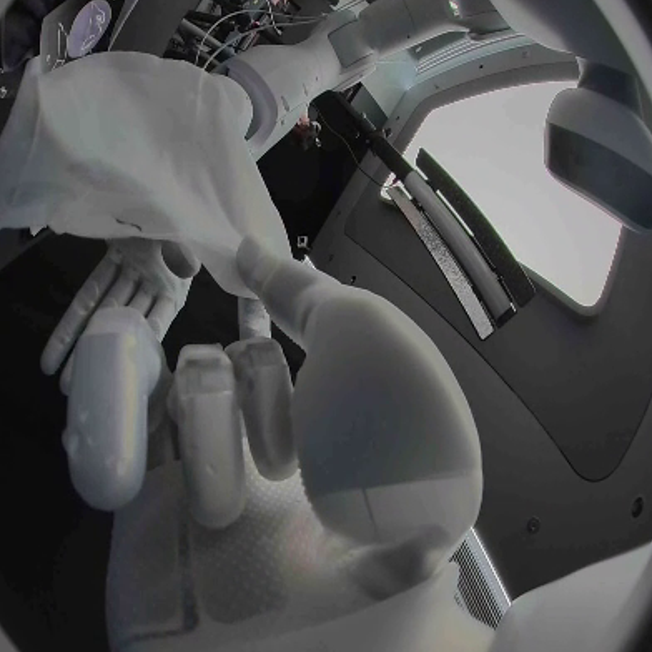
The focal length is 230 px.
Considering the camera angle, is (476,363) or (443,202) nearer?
(443,202)

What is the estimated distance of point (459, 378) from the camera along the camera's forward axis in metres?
1.26

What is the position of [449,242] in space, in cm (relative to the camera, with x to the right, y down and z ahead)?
(27.1, -14.4, 43.5)

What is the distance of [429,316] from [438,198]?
3.974 ft

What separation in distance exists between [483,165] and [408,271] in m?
1.06

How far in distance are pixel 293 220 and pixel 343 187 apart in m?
0.80

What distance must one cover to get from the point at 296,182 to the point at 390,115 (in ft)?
4.99

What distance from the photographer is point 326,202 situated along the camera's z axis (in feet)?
9.68

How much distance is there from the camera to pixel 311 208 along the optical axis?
295.8 centimetres

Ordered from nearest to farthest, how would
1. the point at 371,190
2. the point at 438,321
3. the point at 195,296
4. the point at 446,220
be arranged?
the point at 446,220
the point at 195,296
the point at 438,321
the point at 371,190

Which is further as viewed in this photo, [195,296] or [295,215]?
[295,215]

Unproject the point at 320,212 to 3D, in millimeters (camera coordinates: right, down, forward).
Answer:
(-65, -1297, 3013)

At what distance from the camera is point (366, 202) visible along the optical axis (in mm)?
2419

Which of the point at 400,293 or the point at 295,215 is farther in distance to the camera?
the point at 295,215

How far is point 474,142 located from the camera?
156.5cm

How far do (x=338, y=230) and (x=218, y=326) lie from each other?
2.07 metres

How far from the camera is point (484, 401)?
1115mm

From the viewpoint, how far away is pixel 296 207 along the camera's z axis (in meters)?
2.90

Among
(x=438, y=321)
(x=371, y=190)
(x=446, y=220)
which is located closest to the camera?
(x=446, y=220)

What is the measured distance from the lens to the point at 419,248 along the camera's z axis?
5.702 feet

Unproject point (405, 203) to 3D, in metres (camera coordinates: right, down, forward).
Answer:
(0.197, -0.237, 0.500)

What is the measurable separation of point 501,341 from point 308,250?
2603 millimetres

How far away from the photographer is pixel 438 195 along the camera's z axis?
0.45 m
